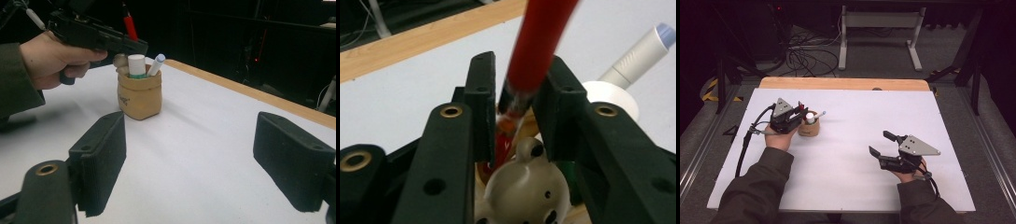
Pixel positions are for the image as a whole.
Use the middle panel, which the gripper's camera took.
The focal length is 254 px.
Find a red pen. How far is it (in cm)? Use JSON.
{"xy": [541, 20], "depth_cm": 6.0}
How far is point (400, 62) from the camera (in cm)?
29.4
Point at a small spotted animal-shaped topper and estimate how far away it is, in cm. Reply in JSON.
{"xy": [524, 184], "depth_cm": 7.1}
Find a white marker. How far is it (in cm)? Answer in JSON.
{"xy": [640, 52], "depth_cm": 11.1}
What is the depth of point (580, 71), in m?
0.27
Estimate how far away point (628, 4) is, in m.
0.38
